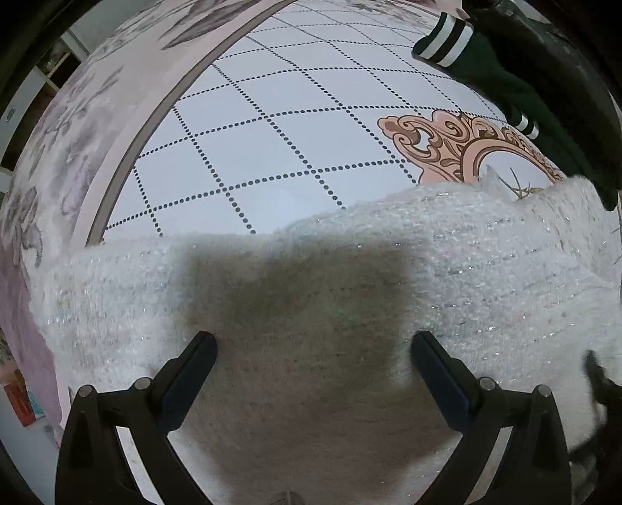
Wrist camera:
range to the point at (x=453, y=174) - 14 cm
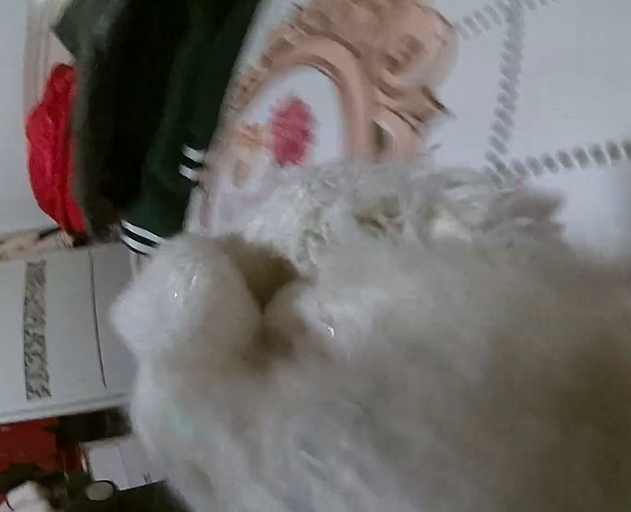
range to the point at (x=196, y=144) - 28 cm
